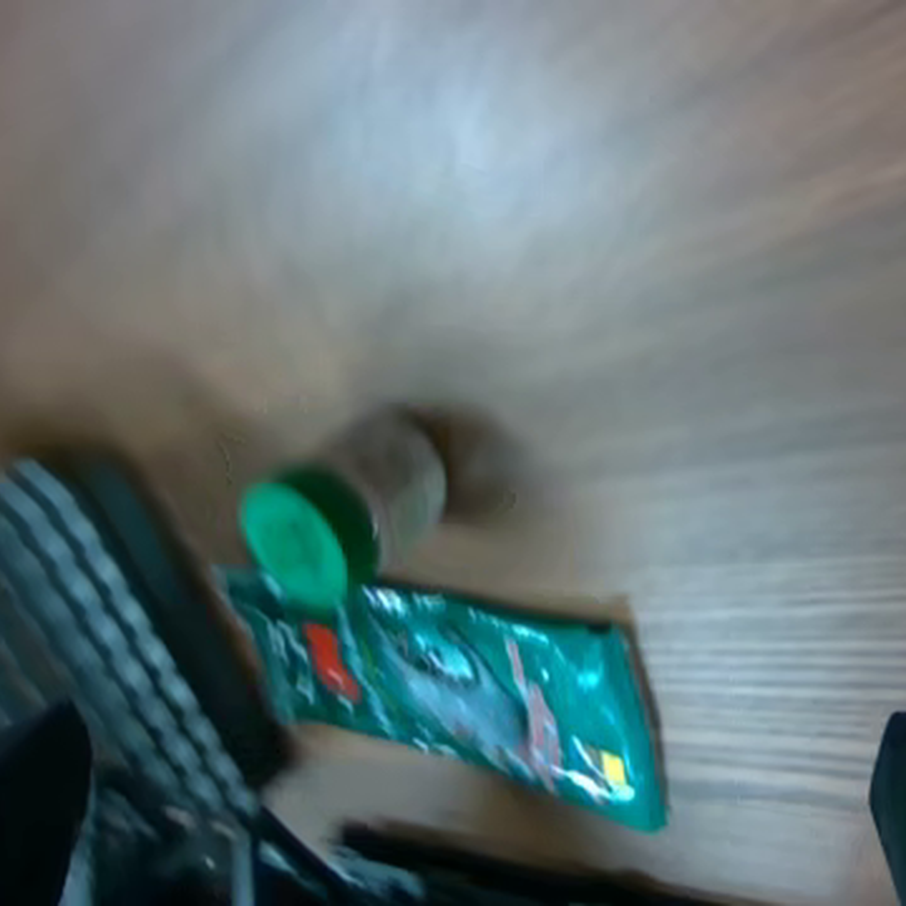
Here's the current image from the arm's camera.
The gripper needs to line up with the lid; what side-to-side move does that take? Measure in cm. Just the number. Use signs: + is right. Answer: -7.8
